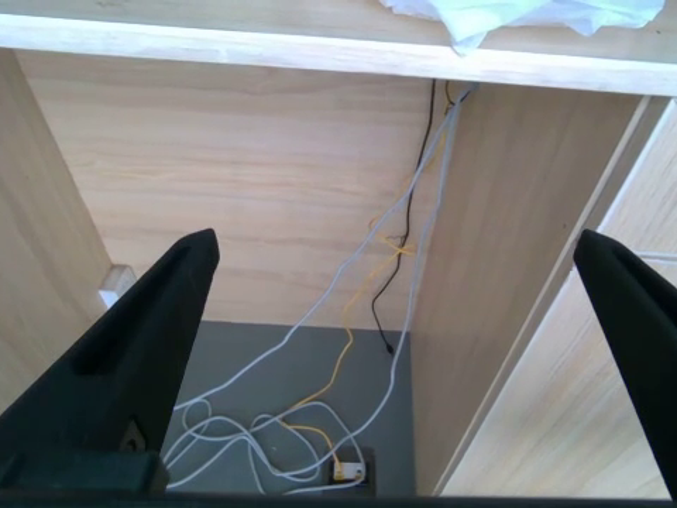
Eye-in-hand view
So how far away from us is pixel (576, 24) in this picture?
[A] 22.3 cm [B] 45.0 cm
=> A
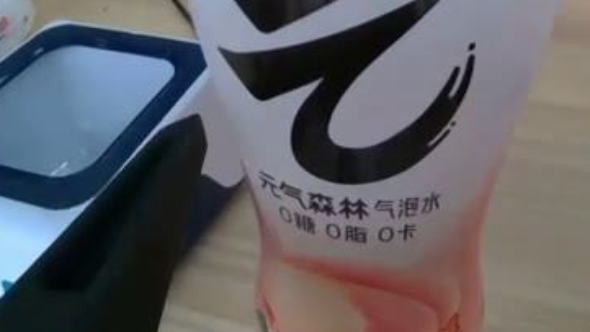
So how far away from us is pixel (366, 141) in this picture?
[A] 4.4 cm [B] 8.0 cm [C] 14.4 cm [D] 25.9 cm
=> B
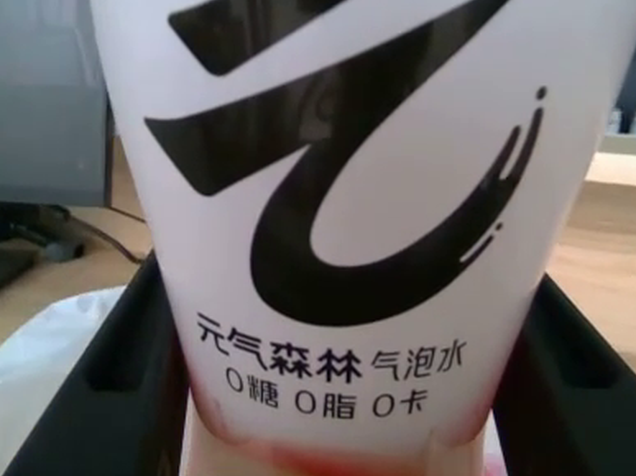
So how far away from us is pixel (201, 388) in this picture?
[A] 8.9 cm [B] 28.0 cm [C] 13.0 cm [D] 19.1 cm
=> A
